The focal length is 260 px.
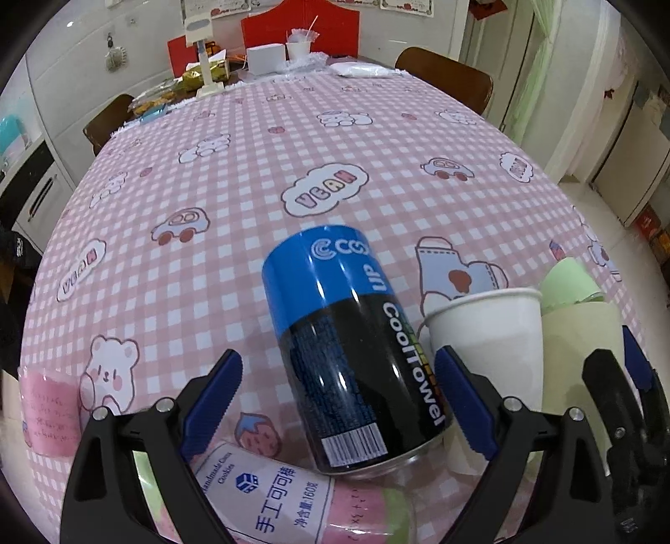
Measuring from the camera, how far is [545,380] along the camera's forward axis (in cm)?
10.2

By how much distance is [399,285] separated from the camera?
18.2 cm

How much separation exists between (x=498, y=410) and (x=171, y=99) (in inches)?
32.34

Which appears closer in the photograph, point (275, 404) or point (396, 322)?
point (396, 322)

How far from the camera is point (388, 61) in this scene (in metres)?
0.862

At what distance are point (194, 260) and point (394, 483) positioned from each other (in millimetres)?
216

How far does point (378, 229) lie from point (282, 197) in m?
0.094

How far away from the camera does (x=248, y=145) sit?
28.5 cm

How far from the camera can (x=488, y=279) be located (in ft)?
0.611

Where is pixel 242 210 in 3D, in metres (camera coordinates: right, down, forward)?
(-0.086, -0.064, 0.221)

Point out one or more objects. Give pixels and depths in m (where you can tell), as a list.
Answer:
- pale green container [582, 334]
- pink cup [45, 410]
- pink checked tablecloth [251, 176]: 0.248 m
- white paper cup [492, 339]: 0.097 m
- pink-labelled jar [292, 502]
- blue-and-black can [356, 347]: 0.094 m

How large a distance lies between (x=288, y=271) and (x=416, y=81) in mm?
660

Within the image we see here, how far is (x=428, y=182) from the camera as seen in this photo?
24.8cm

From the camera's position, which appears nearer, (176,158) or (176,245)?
(176,245)

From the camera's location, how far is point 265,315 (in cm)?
16.8

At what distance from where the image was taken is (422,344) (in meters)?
0.158

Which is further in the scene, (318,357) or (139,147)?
(139,147)

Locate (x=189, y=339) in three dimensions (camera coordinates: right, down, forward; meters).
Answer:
(-0.102, 0.041, 0.156)
